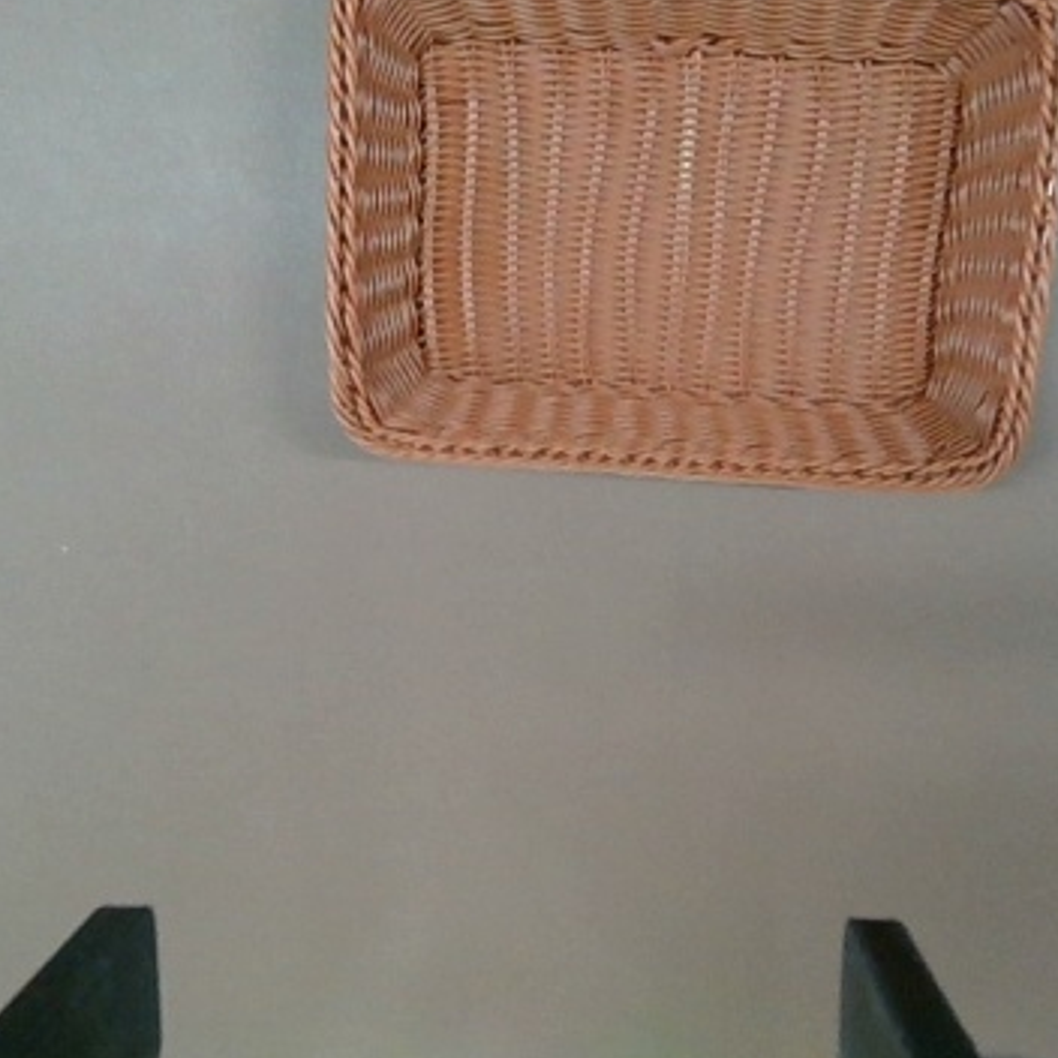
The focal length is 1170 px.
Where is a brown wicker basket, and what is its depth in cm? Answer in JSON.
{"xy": [701, 211], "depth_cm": 60.6}
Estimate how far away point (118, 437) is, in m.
0.643
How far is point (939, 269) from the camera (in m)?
0.608
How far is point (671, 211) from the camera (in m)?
0.607
